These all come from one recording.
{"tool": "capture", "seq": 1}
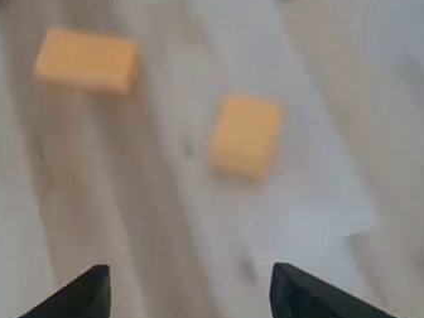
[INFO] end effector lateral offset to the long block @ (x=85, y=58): Left: 5.1 centimeters
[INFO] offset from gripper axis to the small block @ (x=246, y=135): Right: 3.5 centimeters; up: 2.1 centimeters
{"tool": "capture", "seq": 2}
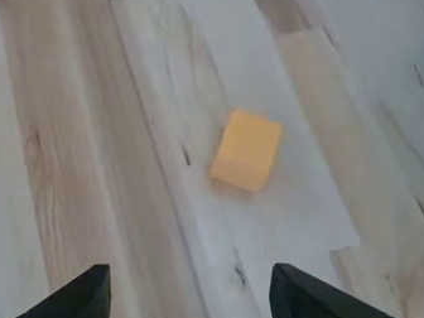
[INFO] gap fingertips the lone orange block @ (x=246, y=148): 12.2 centimeters
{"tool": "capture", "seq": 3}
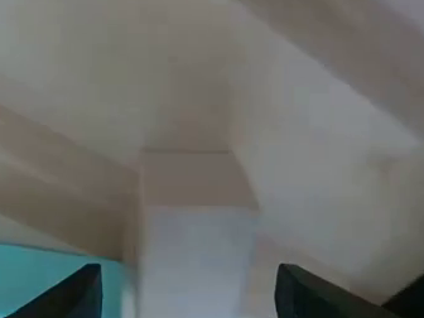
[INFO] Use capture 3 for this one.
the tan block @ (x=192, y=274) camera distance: 9.9 centimeters
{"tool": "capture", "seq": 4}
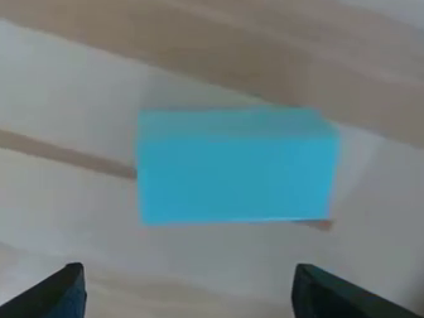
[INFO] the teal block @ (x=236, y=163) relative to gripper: Right: 1.3 centimeters; up: 2.8 centimeters; forward: 1.7 centimeters
